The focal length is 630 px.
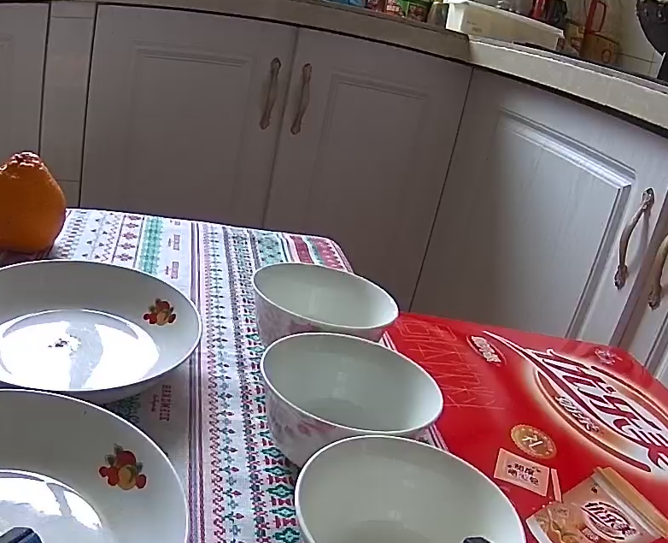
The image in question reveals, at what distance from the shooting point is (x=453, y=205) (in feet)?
4.40

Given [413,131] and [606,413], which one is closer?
[606,413]

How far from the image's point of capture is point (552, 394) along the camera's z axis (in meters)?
0.54

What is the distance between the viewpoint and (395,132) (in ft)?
4.28

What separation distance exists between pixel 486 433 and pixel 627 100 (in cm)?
56.2

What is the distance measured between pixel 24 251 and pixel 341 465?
1.303 feet

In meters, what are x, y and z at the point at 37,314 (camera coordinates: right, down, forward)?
(-0.222, 0.027, 0.442)

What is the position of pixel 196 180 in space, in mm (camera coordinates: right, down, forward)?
(-267, -185, 1244)

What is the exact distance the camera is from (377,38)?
1187 millimetres

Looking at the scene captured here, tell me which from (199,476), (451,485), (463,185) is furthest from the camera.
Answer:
(463,185)

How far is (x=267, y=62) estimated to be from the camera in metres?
1.18

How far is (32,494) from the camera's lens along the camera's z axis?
279 mm

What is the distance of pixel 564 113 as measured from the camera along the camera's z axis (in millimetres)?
984

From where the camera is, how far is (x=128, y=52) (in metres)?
1.10

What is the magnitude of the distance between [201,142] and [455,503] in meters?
1.03

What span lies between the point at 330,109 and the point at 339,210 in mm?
219

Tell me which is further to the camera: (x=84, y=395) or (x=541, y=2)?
(x=541, y=2)

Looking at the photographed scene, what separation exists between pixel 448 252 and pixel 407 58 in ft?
1.35

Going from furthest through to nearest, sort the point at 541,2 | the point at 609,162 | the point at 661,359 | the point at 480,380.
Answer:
the point at 541,2
the point at 609,162
the point at 661,359
the point at 480,380

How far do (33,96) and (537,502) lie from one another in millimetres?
1095

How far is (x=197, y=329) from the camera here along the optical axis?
0.42 metres

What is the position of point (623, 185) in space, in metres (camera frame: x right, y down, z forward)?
(0.411, -0.135, 0.837)

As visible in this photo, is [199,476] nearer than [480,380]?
Yes
